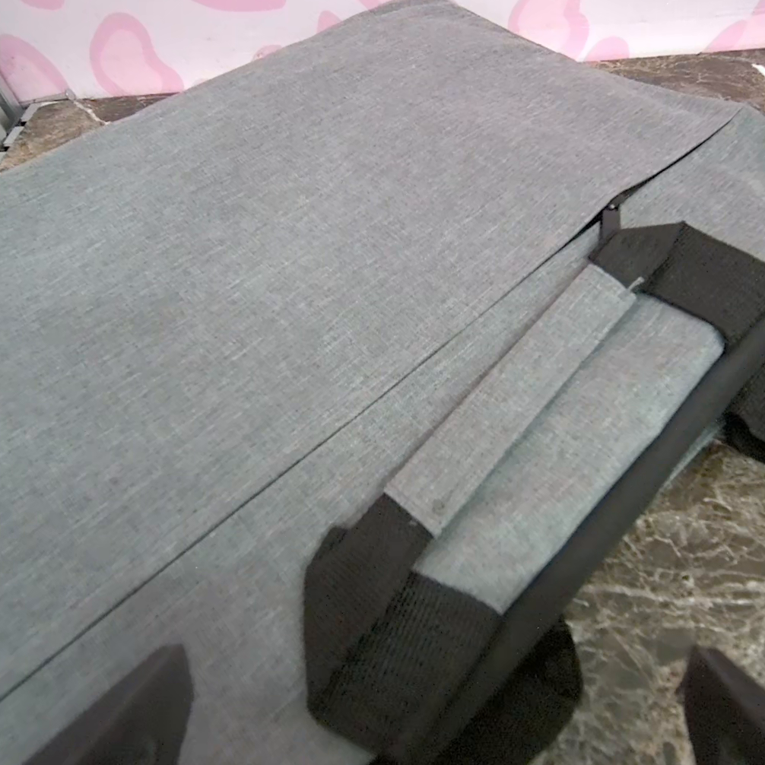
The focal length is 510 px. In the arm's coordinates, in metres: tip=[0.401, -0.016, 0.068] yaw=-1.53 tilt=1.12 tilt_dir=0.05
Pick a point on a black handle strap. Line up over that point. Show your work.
Black handle strap: at (392, 633)
Where the gripper would land: (437, 693)
Gap right in the image ≈ -0.011 m
Gap up in the image ≈ 0.011 m
Image right, in the arm's axes = (cos(yaw), sin(yaw)) = (cos(-1.53), sin(-1.53)) = (0.041, -0.999)
Image up, in the arm's axes = (-sin(yaw), cos(yaw)) = (0.999, 0.041)
Move = gap right × image right + gap up × image up = -0.011 × (0.041, -0.999) + 0.011 × (0.999, 0.041) = (0.011, 0.011) m
Target = tip + move = (0.401, -0.016) + (0.011, 0.011) = (0.412, -0.005) m
Distance to move = √(0.011² + 0.011²) = 0.016 m
Lined up before moving (within 0.02 m)? 0.016 < 0.02, so yes
